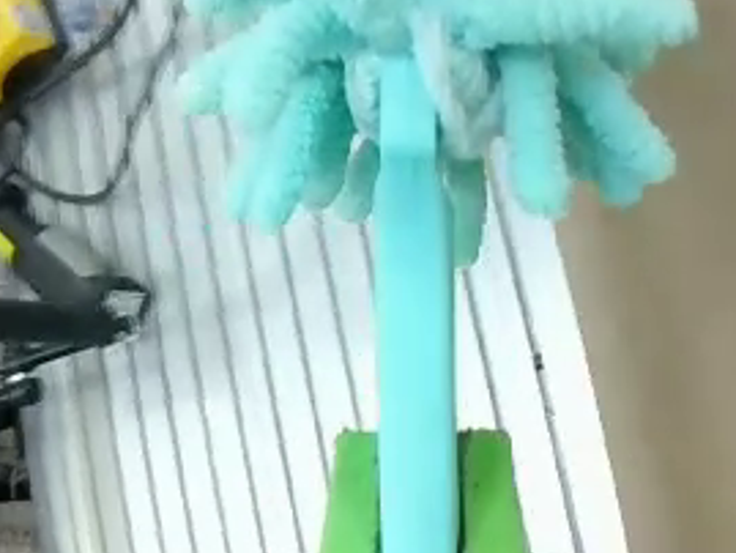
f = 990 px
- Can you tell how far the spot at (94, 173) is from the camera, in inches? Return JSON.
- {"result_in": 28.4}
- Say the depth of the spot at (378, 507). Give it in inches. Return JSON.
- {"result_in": 4.7}
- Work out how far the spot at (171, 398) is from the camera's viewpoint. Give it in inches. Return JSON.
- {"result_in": 26.3}
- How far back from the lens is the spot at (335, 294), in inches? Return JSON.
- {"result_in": 23.6}
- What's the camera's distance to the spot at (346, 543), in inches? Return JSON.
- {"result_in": 4.6}
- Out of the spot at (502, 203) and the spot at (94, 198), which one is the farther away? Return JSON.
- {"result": "spot at (94, 198)"}
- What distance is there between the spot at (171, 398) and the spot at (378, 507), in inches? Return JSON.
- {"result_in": 22.3}
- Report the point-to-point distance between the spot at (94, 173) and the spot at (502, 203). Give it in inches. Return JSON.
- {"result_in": 13.3}
